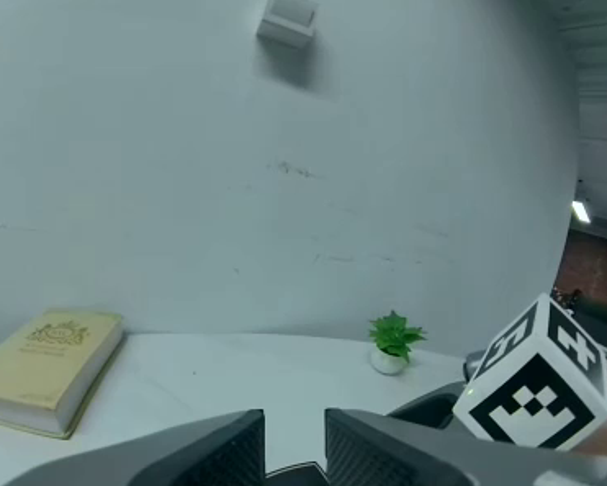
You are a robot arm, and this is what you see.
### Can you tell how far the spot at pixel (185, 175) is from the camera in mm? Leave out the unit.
373

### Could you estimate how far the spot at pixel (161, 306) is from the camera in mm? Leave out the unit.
381

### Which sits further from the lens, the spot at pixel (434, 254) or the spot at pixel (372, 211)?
spot at pixel (434, 254)

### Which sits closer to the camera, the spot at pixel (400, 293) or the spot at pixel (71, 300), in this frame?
spot at pixel (71, 300)

